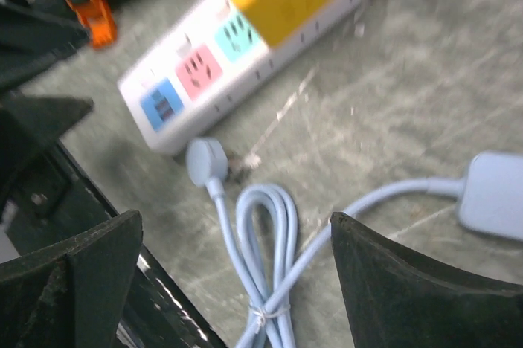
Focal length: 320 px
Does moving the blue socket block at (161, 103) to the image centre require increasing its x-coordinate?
Yes.
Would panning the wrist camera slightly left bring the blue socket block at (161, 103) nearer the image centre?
Yes.
